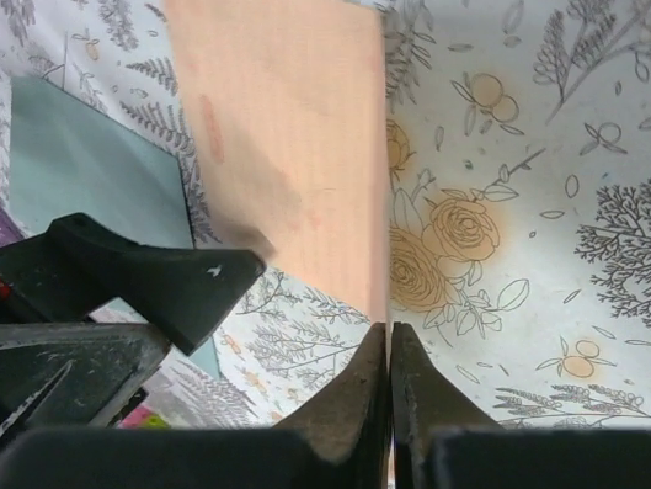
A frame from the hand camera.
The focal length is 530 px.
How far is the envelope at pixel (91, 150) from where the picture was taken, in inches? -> 13.5 in
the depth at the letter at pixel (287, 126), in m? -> 0.215 m
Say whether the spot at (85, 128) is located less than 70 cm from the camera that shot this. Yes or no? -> yes
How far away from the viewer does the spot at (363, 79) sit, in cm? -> 17.8 cm
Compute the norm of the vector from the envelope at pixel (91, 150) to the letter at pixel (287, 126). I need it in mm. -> 179 mm
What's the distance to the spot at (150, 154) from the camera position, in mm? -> 299 mm
